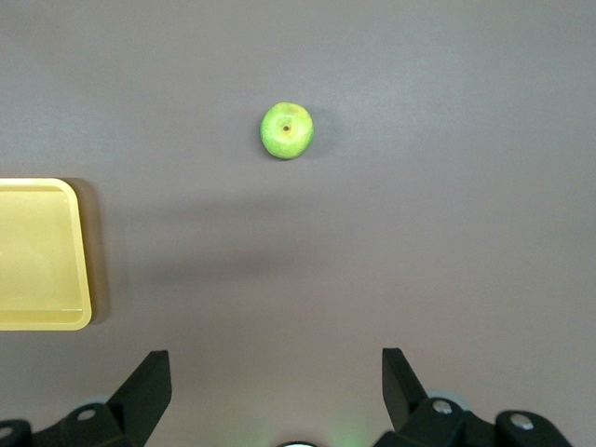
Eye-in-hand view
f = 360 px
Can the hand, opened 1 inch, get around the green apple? no
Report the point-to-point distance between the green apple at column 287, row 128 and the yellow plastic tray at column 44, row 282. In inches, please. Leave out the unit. 20.1
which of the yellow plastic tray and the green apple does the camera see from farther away yellow plastic tray
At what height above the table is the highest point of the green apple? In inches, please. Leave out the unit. 2.6
